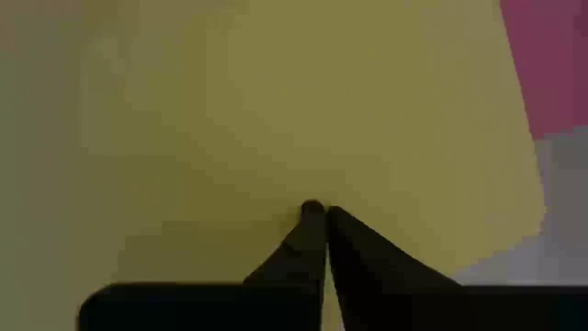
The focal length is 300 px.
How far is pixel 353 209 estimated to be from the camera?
113 millimetres

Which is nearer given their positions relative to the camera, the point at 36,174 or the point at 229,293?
the point at 229,293

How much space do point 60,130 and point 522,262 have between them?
18.8 centimetres

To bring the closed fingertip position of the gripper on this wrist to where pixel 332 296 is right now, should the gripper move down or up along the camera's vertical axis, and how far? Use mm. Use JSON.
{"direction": "down", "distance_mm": 28}

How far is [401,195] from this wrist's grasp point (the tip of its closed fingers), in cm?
3.3

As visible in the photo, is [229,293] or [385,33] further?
[385,33]

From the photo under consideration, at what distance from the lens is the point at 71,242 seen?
0.10 metres

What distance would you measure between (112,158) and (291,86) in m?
0.07

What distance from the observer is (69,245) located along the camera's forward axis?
97mm

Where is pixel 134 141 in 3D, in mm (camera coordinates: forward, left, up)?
(99, 54, 9)

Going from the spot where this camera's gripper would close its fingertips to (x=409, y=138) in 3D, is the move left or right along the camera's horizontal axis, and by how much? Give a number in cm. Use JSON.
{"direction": "right", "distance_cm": 3.4}

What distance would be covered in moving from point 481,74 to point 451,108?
0.067ft

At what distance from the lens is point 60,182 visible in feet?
0.31

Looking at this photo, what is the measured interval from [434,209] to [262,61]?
8.7 cm

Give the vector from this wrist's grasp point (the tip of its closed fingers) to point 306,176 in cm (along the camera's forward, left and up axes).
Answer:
(0.0, 0.7, 1.6)

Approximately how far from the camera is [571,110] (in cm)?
13.3

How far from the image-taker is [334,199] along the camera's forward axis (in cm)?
11.2

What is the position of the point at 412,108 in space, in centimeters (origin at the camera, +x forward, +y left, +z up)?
(11.5, -4.5, 2.4)

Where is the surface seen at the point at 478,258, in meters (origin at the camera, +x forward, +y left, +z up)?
(0.123, -0.076, -0.037)

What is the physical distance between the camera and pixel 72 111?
0.09 m

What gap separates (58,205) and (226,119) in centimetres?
6.1

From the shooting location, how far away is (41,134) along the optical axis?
0.09 meters

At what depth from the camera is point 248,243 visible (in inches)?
4.21

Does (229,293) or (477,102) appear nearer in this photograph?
(229,293)

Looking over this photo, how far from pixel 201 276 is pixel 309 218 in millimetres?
45
